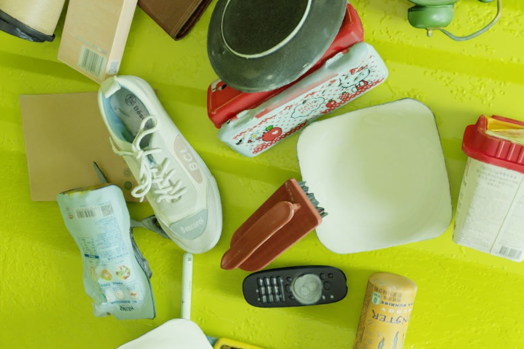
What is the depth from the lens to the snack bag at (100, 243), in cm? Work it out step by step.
Opposite edges: (87, 188), (129, 320)
True size parallel to the image plane ~ 18.6 cm
Apparent size = sqrt((129 - 87)**2 + (320 - 188)**2) = 139 px
Focal length ~ 610 px
Depth = focal length * true size / apparent size = 610 * 18.6 / 139 = 81.6 cm
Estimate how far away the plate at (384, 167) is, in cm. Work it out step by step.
Opposite edges: (302, 180), (441, 146)
True size parallel to the image plane ~ 16.7 cm
Apparent size = sqrt((441 - 302)**2 + (180 - 146)**2) = 143 px
Depth = focal length * true size / apparent size = 610 * 16.7 / 143 = 71.2 cm
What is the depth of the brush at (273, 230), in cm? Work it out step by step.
Opposite edges: (221, 268), (308, 188)
True size parallel to the image plane ~ 14.1 cm
Apparent size = sqrt((308 - 221)**2 + (268 - 188)**2) = 118 px
Depth = focal length * true size / apparent size = 610 * 14.1 / 118 = 72.9 cm
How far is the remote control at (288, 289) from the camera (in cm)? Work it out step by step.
Opposite edges: (242, 291), (346, 281)
True size parallel to the image plane ~ 13.2 cm
Apparent size = sqrt((346 - 242)**2 + (291 - 281)**2) = 104 px
Depth = focal length * true size / apparent size = 610 * 13.2 / 104 = 77.4 cm
